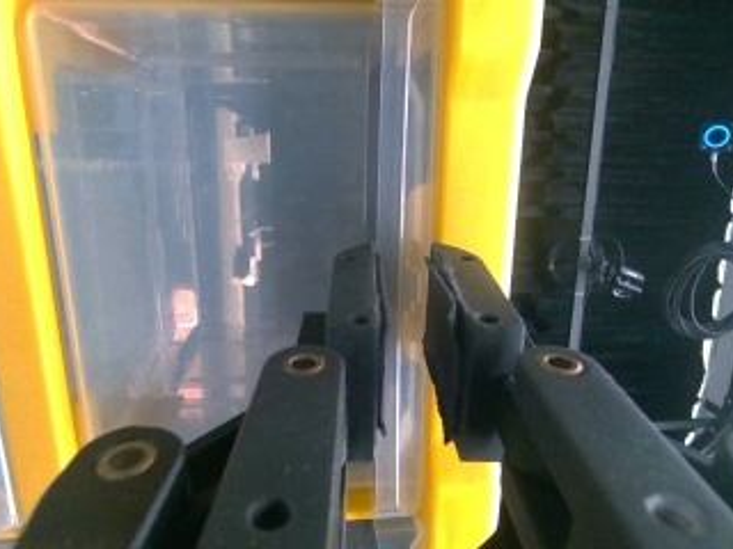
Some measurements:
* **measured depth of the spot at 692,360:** 6.9 feet
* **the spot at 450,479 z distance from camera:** 0.3 feet
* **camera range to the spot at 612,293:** 6.6 feet
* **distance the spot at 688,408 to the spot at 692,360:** 0.7 feet
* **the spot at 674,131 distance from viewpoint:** 6.3 feet
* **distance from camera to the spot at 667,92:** 6.2 feet
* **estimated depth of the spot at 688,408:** 7.1 feet
